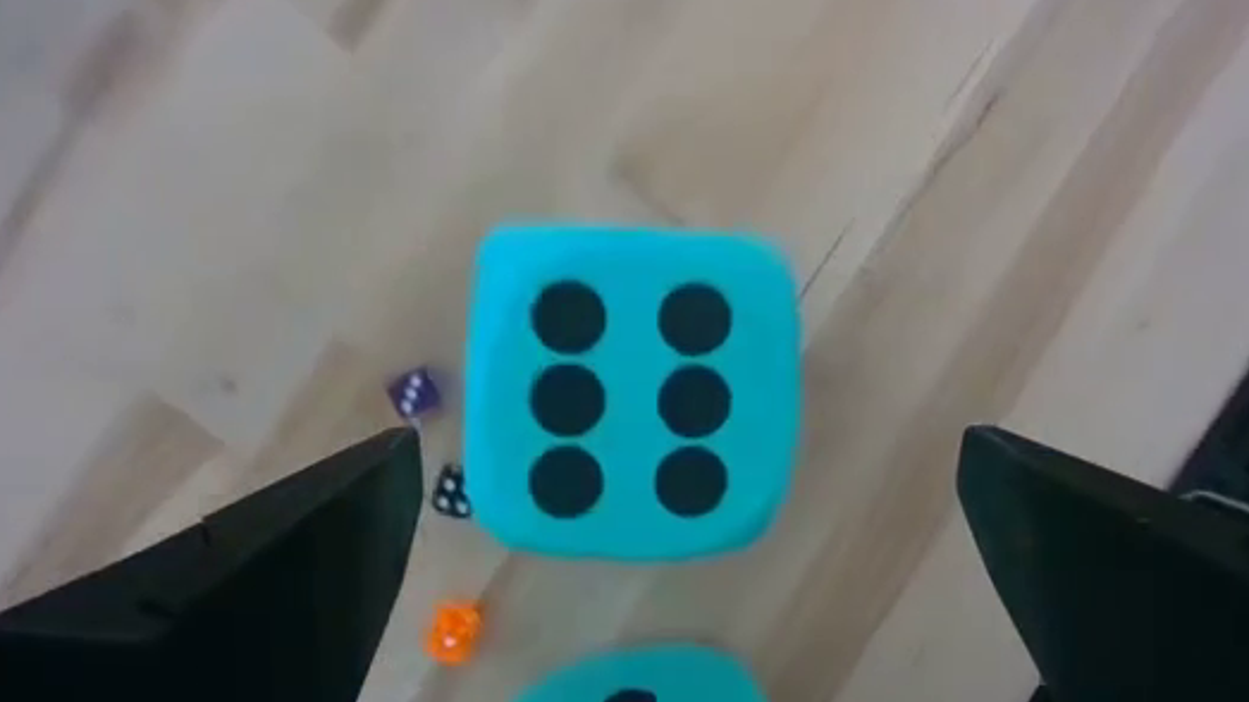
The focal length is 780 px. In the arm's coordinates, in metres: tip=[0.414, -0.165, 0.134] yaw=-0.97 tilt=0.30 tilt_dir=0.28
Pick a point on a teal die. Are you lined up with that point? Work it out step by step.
Teal die: at (631, 356)
Going straight down, the gripper lands at: (641, 383)
Offset right in the picture ≈ -0.002 m
Offset up in the picture ≈ 0.006 m
Picture right, in the arm's axes = (cos(yaw), sin(yaw)) = (cos(-0.97), sin(-0.97)) = (0.565, -0.825)
Picture up, in the arm's axes = (-sin(yaw), cos(yaw)) = (0.825, 0.565)
Move = offset right × picture right + offset up × picture up = -0.002 × (0.565, -0.825) + 0.006 × (0.825, 0.565) = (0.004, 0.005) m
New position = tip + move = (0.414, -0.165) + (0.004, 0.005) = (0.418, -0.160) m
Length of the move = √(0.004² + 0.005²) = 0.006 m
Lined up (within 0.02 m)? 0.006 < 0.02, so yes
